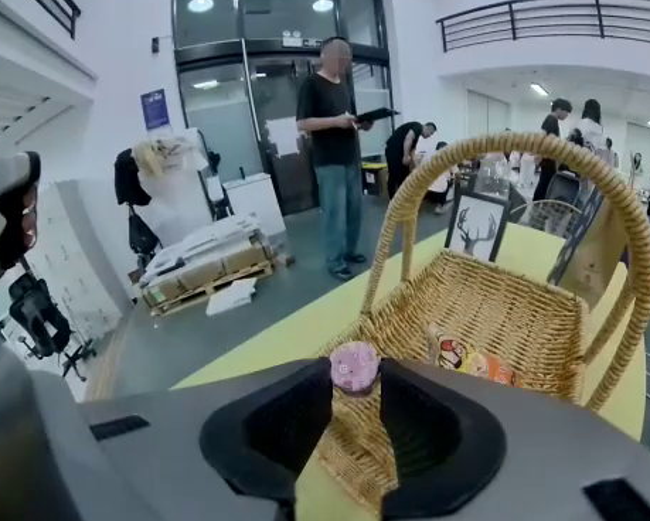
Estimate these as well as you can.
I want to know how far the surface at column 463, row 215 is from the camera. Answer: 47.2 cm
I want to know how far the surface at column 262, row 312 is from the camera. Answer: 165.3 cm
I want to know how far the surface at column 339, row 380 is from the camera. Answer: 8.7 cm
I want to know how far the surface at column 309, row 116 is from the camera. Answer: 122.5 cm
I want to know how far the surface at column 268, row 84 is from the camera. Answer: 247.8 cm
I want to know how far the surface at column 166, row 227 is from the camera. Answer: 249.4 cm
